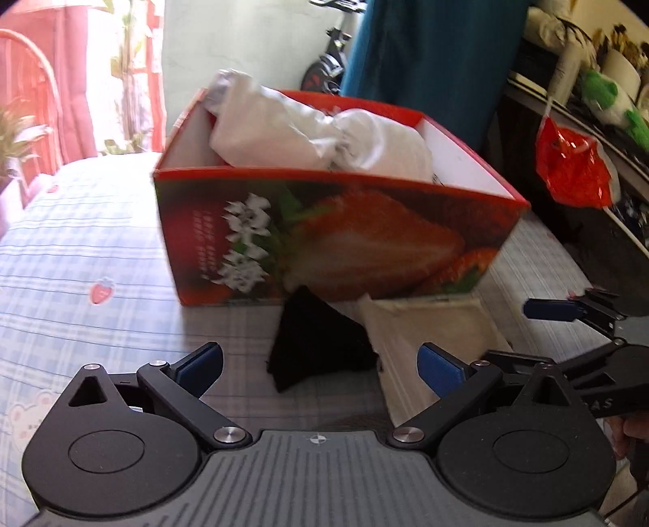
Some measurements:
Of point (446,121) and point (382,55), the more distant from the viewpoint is point (446,121).
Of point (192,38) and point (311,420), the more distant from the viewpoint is point (192,38).
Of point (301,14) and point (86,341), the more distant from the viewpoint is point (301,14).
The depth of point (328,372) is 22.0 cm.
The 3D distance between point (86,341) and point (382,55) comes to 55.0 cm.
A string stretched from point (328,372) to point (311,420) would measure 3.9 cm.
